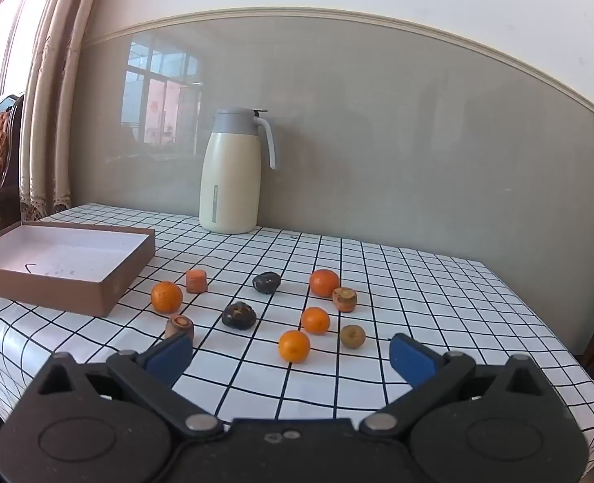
Question: What's the camera depth reading for the counter located at <422, 271> in m?
Answer: Somewhere near 0.571 meters.

Question: From the viewpoint of this shot, is the small brownish round fruit located at <352, 336> under 0.5 meters away?
Answer: yes

Question: Need to know the nearer one: the carrot chunk located at <196, 280> or the cream thermos jug located at <230, 171>.
Answer: The carrot chunk is nearer the lens.

Question: Looking at this photo, what's the depth of the carrot stub located at <344, 299> in m?
Answer: I'd say 0.387 meters.

Question: Which is the more faraway one, point <335, 301> or point <122, 157>?
Answer: Point <122, 157> is the more distant one.

Question: Does point <105, 237> appear deeper in the image than point <457, 174>?
Answer: no

